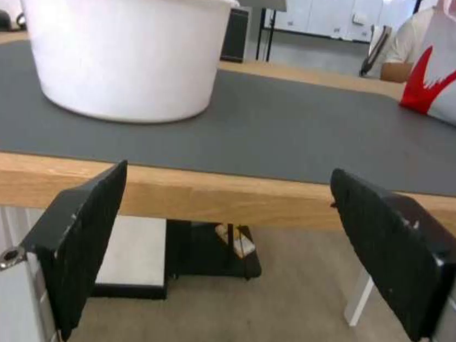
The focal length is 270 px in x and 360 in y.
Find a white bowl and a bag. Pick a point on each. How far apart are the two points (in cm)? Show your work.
White bowl: pixel (126, 49), depth ≈ 22.5 cm
Bag: pixel (437, 92), depth ≈ 45.9 cm
Gap across the image ≈ 46.7 cm
Depth gap = 45.9 − 22.5 = 23.4 cm
Total distance = √(gap across the image² + depth gap²) = √(46.7² + 23.4²) = 52.2 cm
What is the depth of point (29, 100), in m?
0.276
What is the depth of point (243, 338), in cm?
106.2
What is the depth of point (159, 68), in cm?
24.3
